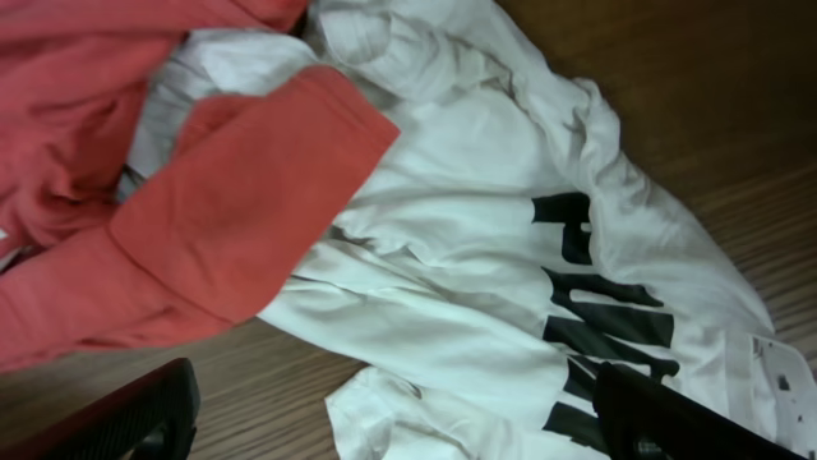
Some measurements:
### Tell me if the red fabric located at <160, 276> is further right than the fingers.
no

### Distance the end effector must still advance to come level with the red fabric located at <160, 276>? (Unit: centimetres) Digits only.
10.6

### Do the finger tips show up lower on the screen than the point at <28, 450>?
no

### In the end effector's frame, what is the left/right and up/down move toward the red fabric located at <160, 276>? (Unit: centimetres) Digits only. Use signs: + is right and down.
[-12.4, 3.7]

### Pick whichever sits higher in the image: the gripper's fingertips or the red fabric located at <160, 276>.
the red fabric located at <160, 276>

